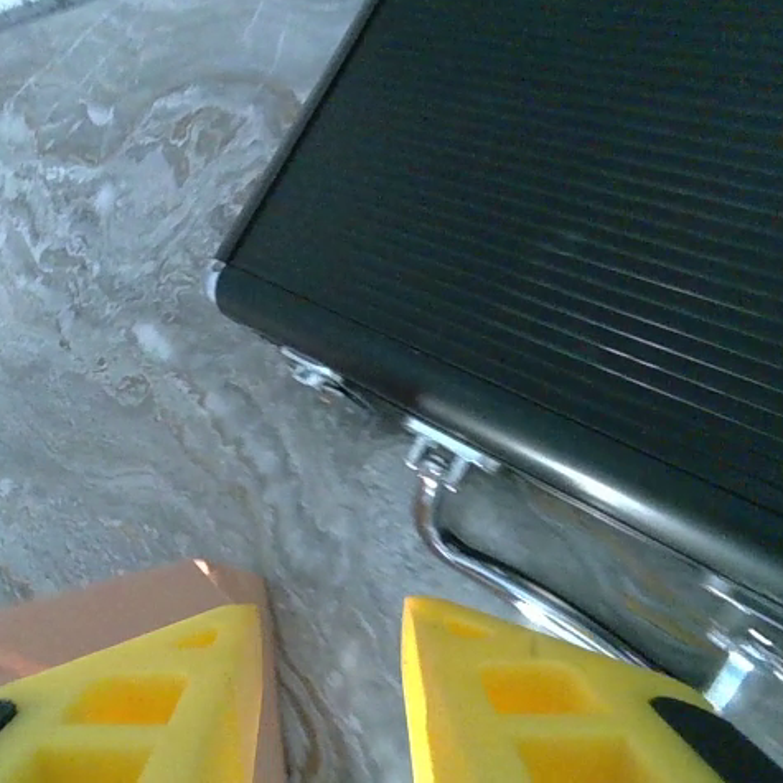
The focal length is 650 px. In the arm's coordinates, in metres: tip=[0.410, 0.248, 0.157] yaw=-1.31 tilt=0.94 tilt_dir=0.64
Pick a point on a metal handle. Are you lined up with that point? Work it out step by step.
Metal handle: pixel (518, 589)
Going straight down, the gripper lands at: (528, 644)
Gap right in the picture ≈ 0.001 m
Gap up in the picture ≈ 0.016 m
Picture right, in the arm's axes = (cos(yaw), sin(yaw)) = (cos(-1.31), sin(-1.31)) = (0.258, -0.966)
Picture up, in the arm's axes = (-sin(yaw), cos(yaw)) = (0.966, 0.258)
Move = gap right × picture right + gap up × picture up = 0.001 × (0.258, -0.966) + 0.016 × (0.966, 0.258) = (0.016, 0.003) m
New position = tip + move = (0.410, 0.248) + (0.016, 0.003) = (0.426, 0.251) m
Length of the move = √(0.016² + 0.003²) = 0.016 m
Lined up (within 0.02 m)? 0.016 < 0.02, so yes
